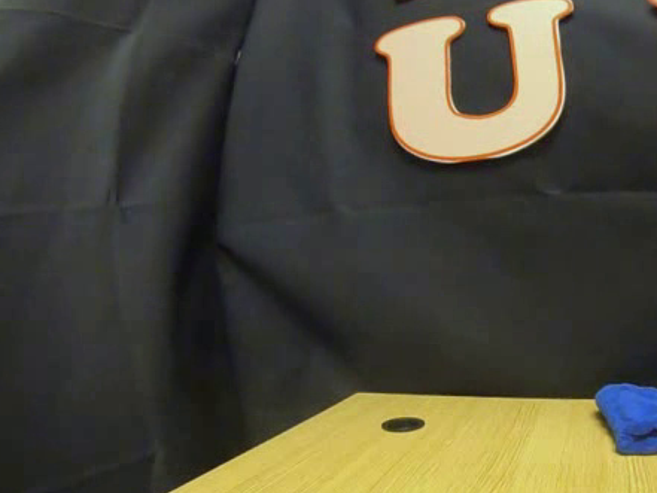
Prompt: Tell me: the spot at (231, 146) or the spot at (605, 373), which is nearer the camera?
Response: the spot at (605, 373)

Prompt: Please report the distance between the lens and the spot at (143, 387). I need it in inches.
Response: about 25.2 in

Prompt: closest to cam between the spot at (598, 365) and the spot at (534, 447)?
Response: the spot at (534, 447)

